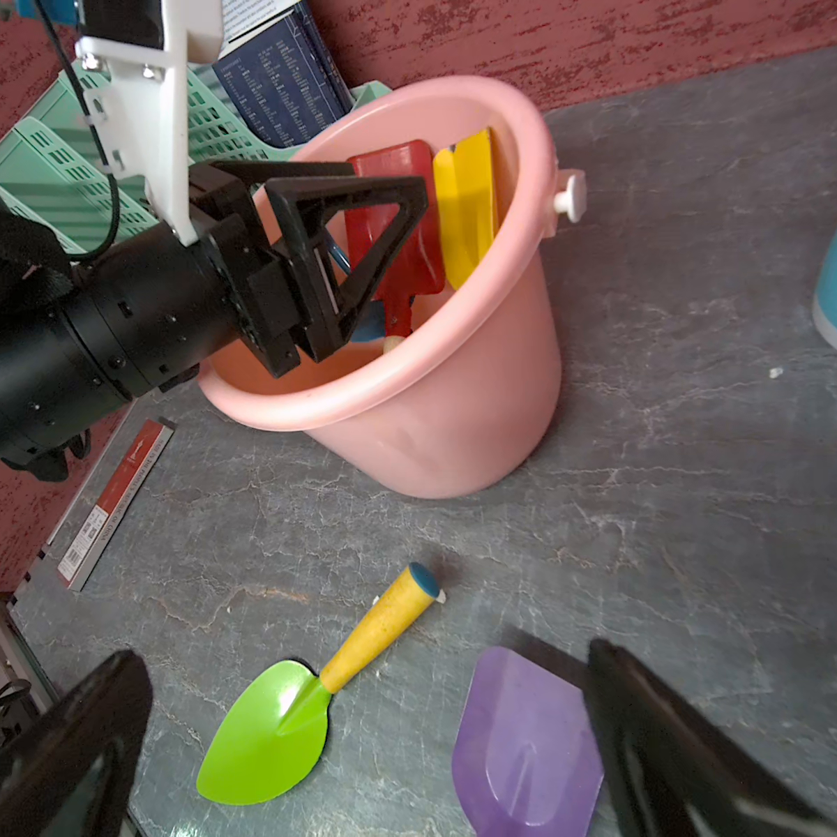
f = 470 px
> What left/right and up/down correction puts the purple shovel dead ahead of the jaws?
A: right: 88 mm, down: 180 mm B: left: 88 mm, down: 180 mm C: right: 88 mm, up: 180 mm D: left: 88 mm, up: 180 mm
A
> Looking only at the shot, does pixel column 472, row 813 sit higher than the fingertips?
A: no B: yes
A
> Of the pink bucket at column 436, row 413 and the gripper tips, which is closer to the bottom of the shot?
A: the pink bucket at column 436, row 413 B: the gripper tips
B
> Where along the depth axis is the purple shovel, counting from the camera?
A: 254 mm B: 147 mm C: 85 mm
A
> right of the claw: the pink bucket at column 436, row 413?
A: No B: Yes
B
